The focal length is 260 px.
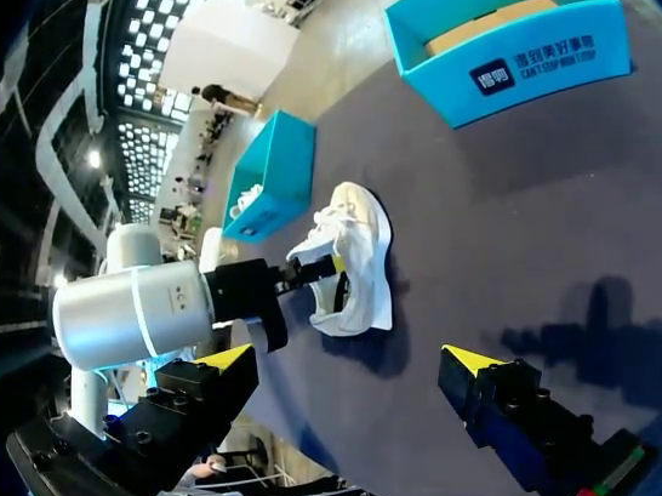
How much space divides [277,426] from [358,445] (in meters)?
0.351

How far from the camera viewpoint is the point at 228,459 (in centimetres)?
231.6

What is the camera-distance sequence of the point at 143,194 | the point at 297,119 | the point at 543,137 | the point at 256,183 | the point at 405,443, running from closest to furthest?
1. the point at 543,137
2. the point at 405,443
3. the point at 297,119
4. the point at 256,183
5. the point at 143,194

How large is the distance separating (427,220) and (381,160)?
0.585 ft

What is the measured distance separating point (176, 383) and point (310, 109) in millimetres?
3255

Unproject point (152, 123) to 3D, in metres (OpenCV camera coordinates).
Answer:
(-5.507, -3.816, 5.660)

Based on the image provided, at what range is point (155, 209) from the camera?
6.534 metres

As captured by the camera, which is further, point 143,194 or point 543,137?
point 143,194

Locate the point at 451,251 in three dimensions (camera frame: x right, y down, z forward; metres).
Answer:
(0.169, 0.004, 0.330)

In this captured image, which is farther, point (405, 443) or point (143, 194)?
point (143, 194)

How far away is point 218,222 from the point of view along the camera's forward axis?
4999mm

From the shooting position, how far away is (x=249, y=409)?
78.0 centimetres

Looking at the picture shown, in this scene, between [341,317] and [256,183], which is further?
[256,183]

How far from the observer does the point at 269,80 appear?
4808mm

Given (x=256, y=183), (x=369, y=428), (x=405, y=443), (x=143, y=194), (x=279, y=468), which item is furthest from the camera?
(x=143, y=194)

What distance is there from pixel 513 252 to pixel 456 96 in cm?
23.2

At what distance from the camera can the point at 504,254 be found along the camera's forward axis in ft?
0.874

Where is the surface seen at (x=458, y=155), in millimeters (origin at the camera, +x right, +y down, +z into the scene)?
(197, -146, 344)

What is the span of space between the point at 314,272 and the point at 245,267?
0.099m

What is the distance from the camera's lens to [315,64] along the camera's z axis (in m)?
3.157

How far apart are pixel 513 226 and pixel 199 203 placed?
8.209m

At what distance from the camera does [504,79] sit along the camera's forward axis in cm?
23.0

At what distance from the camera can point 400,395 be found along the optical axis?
33.8cm
